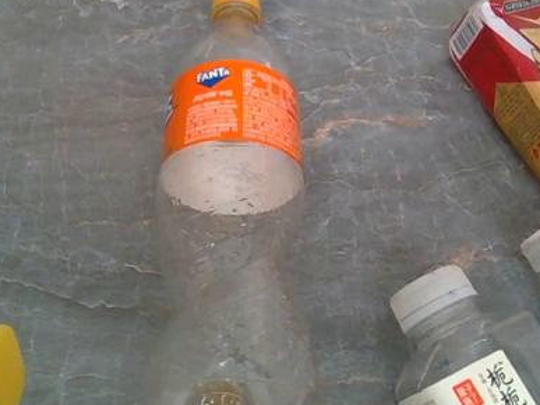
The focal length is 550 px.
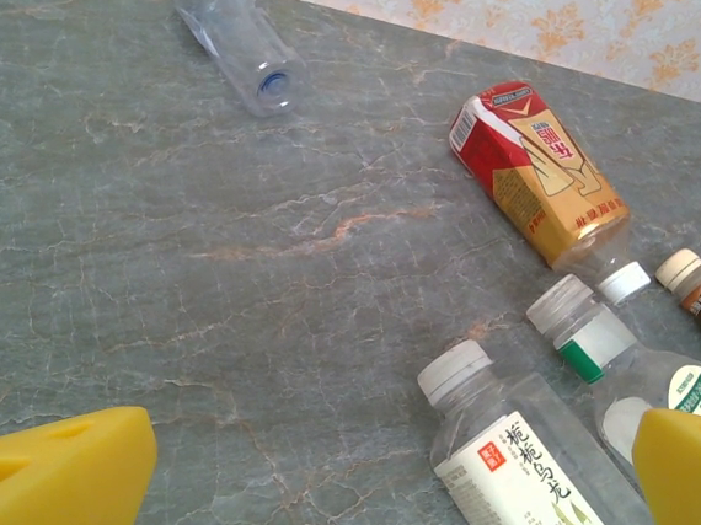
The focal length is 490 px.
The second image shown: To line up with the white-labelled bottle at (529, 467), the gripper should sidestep right.
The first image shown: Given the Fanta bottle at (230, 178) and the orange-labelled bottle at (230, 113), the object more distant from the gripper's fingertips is the orange-labelled bottle.
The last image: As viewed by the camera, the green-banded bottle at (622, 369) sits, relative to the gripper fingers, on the right.
